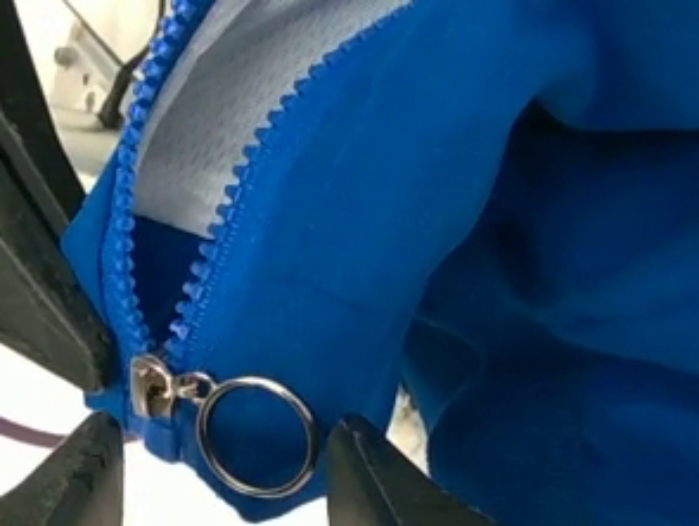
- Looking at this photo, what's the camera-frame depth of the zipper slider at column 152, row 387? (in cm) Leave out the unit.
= 15.4
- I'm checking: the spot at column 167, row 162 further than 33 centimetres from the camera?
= no
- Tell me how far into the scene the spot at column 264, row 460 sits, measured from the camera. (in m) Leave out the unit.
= 0.154
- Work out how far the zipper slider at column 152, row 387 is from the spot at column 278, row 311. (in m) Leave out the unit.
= 0.025
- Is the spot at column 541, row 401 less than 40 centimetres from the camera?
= yes
